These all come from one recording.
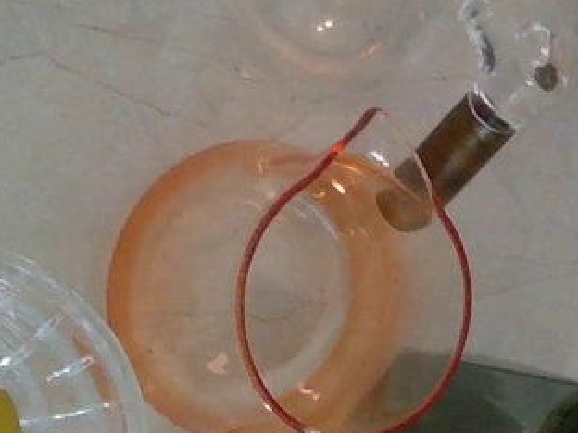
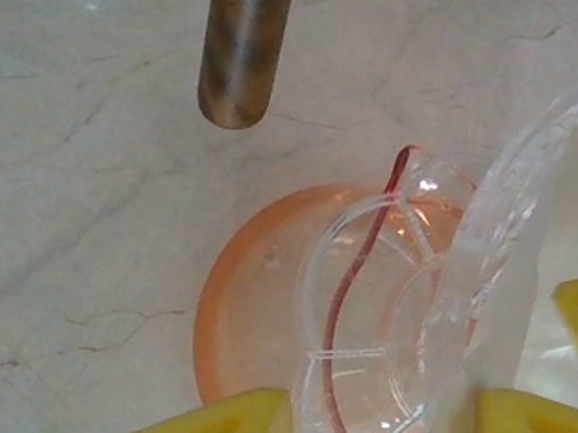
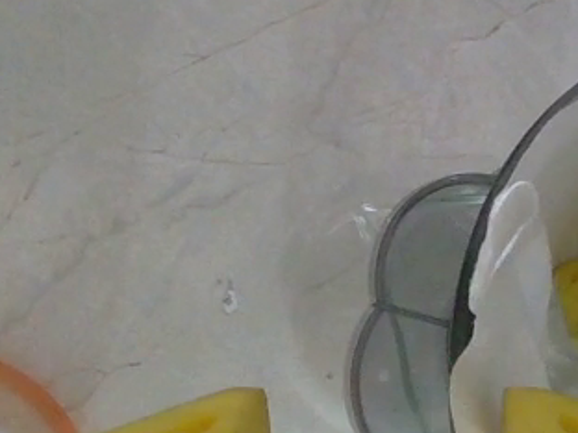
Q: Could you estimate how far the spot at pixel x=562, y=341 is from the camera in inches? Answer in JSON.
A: {"result_in": 4.9}
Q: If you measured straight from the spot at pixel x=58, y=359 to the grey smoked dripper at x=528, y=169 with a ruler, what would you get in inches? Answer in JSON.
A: {"result_in": 8.0}
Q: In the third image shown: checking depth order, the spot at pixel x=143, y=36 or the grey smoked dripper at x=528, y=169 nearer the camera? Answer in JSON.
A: {"result": "grey smoked dripper at x=528, y=169"}
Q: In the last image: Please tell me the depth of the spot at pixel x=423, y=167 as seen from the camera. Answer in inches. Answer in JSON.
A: {"result_in": 11.5}
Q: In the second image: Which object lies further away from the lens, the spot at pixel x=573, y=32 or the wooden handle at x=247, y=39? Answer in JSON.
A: {"result": "spot at pixel x=573, y=32"}
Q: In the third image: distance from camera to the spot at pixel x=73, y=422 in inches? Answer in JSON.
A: {"result_in": 10.3}
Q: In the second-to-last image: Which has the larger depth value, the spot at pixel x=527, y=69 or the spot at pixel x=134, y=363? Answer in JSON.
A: {"result": "spot at pixel x=527, y=69"}
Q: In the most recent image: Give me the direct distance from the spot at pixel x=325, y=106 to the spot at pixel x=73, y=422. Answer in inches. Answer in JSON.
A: {"result_in": 5.7}
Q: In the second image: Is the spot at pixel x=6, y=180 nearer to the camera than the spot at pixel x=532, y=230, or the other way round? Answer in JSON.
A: {"result": "spot at pixel x=532, y=230"}
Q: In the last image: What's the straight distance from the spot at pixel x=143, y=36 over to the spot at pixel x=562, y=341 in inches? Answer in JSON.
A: {"result_in": 8.1}
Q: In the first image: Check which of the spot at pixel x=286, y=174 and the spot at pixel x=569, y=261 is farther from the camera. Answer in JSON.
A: {"result": "spot at pixel x=569, y=261"}
